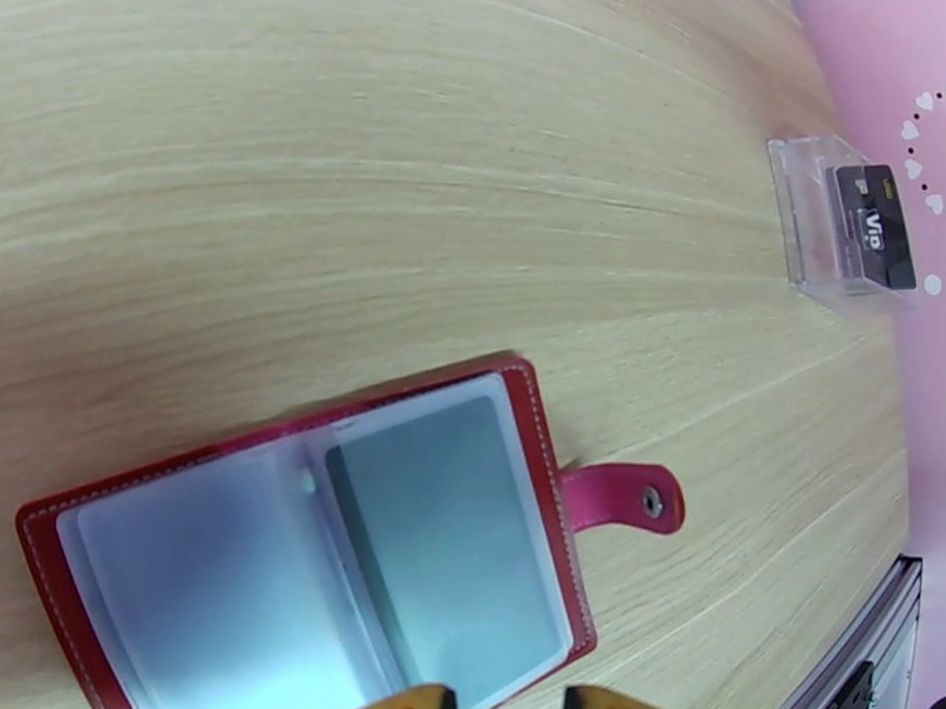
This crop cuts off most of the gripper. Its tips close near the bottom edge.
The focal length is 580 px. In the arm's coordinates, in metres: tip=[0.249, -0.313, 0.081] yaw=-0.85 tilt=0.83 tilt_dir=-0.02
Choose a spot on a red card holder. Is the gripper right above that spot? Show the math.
Red card holder: pixel (364, 432)
Going straight down, the gripper lands at: (363, 627)
Error right in the picture ~ 0.000 m
Error up in the picture ~ 0.052 m
Picture right, in the arm's axes = (cos(yaw), sin(yaw)) = (cos(-0.85), sin(-0.85)) = (0.660, -0.751)
Picture up, in the arm's axes = (-sin(yaw), cos(yaw)) = (0.751, 0.660)
Move = error right * picture right + error up * picture up = 0.000 * (0.660, -0.751) + 0.052 * (0.751, 0.660) = (0.039, 0.034) m
Target = tip + move = (0.249, -0.313) + (0.039, 0.034) = (0.288, -0.279) m
Distance to move = sqrt(0.039**2 + 0.034**2) = 0.052 m
Lined up (within 0.02 m)? 0.052 >= 0.02, so no
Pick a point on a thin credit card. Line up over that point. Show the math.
Thin credit card: pixel (874, 221)
Going straight down, the gripper lands at: (363, 627)
Error right in the picture ~ 0.322 m
Error up in the picture ~ 0.207 m
Picture right, in the arm's axes = (cos(yaw), sin(yaw)) = (cos(-0.85), sin(-0.85)) = (0.660, -0.751)
Picture up, in the arm's axes = (-sin(yaw), cos(yaw)) = (0.751, 0.660)
Move = error right * picture right + error up * picture up = 0.322 * (0.660, -0.751) + 0.207 * (0.751, 0.660) = (0.368, -0.105) m
Target = tip + move = (0.249, -0.313) + (0.368, -0.105) = (0.617, -0.418) m
Distance to move = sqrt(0.368**2 + (-0.105)**2) = 0.383 m
Lined up before moving (within 0.02 m)? 0.383 >= 0.02, so no
